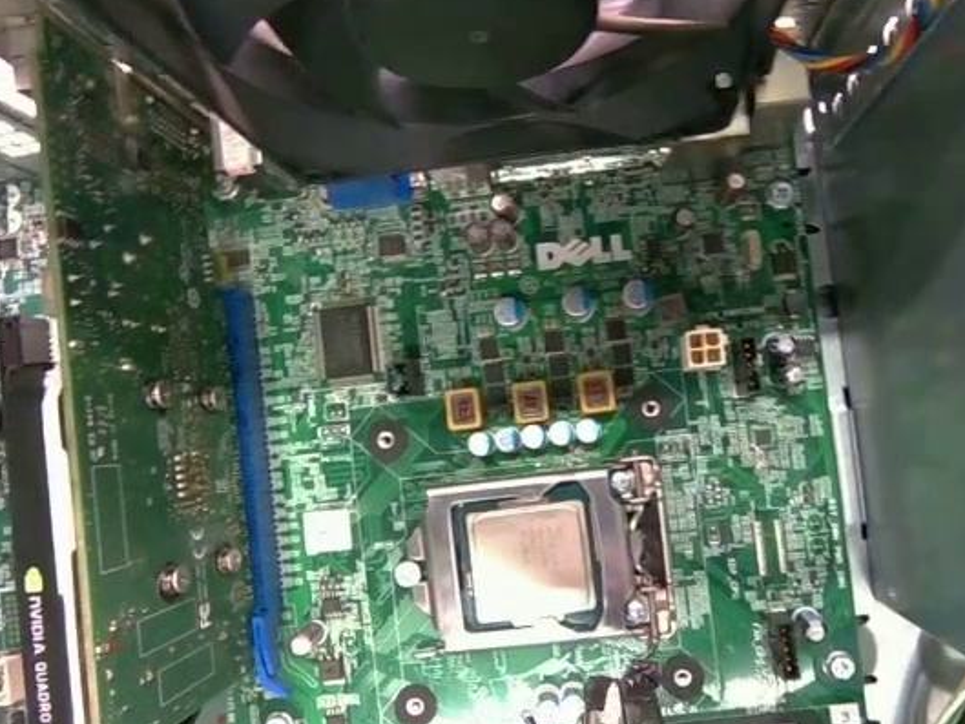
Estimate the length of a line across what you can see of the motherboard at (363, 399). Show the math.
True size: about 17.9 cm
Endpoints: (74, 436), (819, 343)
Apparent size = sqrt((819 - 74)^2 + (436 - 343)^2) = 751 px
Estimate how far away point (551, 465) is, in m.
0.202
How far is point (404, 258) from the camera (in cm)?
20.7
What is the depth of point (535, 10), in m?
0.105
